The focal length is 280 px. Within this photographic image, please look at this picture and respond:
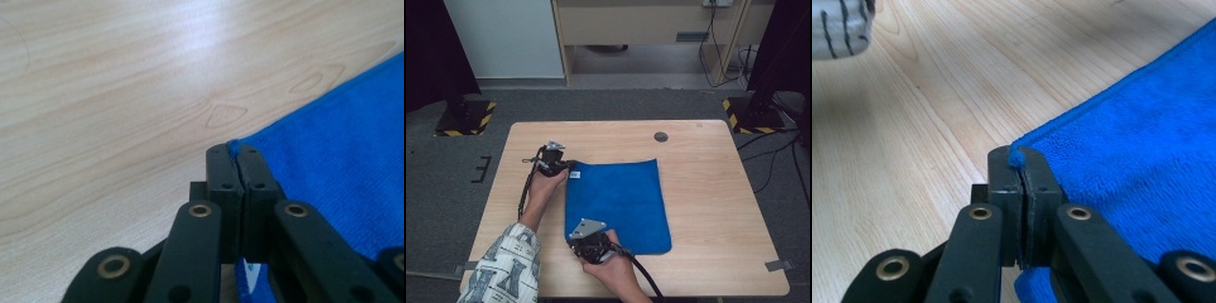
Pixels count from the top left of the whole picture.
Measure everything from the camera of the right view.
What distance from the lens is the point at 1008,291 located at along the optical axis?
9.5 cm

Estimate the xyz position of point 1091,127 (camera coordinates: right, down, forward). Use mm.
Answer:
(42, -13, 155)

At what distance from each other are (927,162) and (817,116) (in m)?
0.09

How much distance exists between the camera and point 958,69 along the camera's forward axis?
0.627ft

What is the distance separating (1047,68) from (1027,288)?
0.14 metres

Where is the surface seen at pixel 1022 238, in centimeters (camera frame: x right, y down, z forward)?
(0.2, 2.6, 8.4)

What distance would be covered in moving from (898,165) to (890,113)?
1.62 inches

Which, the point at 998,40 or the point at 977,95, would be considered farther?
the point at 998,40

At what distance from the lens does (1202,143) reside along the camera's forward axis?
144mm

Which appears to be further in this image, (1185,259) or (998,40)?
(998,40)

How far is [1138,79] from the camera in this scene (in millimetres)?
180

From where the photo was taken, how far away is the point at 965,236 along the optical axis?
0.06m

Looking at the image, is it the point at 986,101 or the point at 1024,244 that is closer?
the point at 1024,244

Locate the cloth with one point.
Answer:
(1166, 152)

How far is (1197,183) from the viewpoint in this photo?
0.411ft

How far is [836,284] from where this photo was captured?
0.378 feet

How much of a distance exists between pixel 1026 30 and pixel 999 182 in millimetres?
170

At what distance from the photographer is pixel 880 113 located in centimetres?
16.9
